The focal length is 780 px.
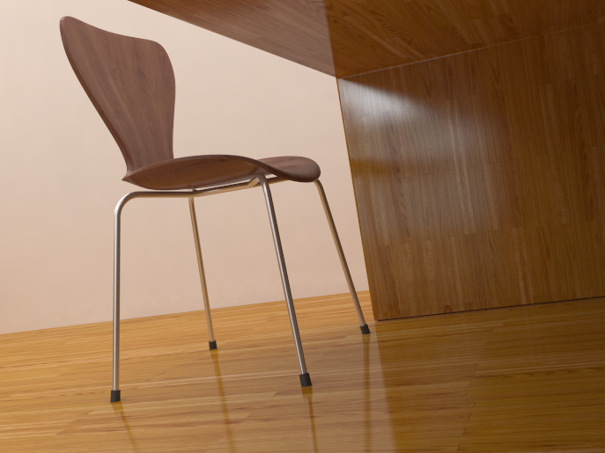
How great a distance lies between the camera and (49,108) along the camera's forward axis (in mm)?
2682

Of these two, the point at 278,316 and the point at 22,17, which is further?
the point at 22,17

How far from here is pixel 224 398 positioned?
1.27 meters

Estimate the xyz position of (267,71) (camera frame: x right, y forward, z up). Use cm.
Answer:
(-11, 242, 48)

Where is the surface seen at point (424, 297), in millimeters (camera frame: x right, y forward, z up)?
(271, 1736, -159)

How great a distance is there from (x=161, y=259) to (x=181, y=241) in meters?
0.10

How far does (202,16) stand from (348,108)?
750mm

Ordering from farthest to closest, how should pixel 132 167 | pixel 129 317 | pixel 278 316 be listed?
1. pixel 129 317
2. pixel 278 316
3. pixel 132 167

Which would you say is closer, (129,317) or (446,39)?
(446,39)

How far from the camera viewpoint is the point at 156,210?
8.48 feet

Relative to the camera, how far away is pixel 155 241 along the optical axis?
8.51ft

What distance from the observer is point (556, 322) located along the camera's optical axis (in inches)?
56.8

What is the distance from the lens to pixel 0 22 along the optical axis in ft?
8.91

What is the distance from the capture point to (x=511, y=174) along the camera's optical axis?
1656 millimetres

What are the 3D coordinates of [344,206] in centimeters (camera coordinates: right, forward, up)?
(13, 238, 6)

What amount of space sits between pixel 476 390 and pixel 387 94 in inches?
32.9

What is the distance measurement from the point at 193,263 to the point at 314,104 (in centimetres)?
66

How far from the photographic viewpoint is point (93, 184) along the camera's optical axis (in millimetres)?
2650

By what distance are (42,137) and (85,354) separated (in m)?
1.00

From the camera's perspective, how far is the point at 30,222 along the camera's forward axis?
274cm

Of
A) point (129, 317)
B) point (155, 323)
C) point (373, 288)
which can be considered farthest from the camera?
point (129, 317)

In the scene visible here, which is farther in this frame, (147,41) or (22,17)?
(22,17)

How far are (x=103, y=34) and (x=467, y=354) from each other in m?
0.91
